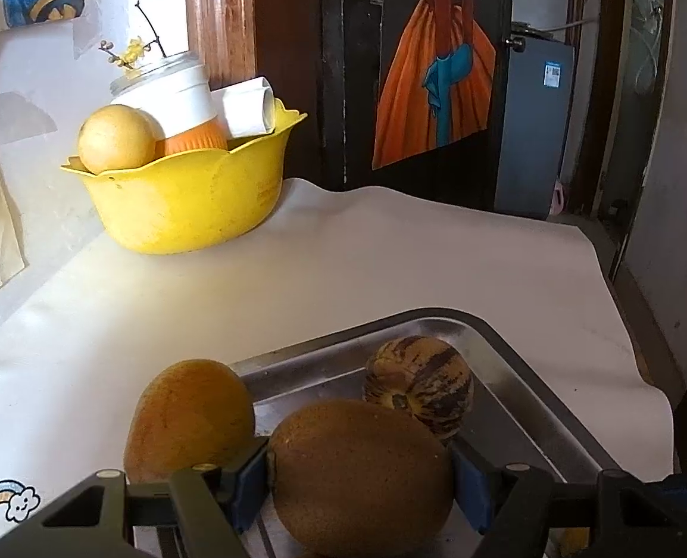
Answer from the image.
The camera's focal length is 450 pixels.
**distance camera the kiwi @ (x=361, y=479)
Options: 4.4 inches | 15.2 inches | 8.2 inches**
4.4 inches

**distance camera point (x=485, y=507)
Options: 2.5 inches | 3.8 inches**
3.8 inches

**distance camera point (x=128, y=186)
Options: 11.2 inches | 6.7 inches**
11.2 inches

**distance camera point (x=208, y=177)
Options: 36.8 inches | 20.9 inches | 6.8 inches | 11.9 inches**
11.9 inches

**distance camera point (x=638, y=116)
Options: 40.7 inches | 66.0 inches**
66.0 inches

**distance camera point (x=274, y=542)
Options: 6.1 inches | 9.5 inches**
6.1 inches

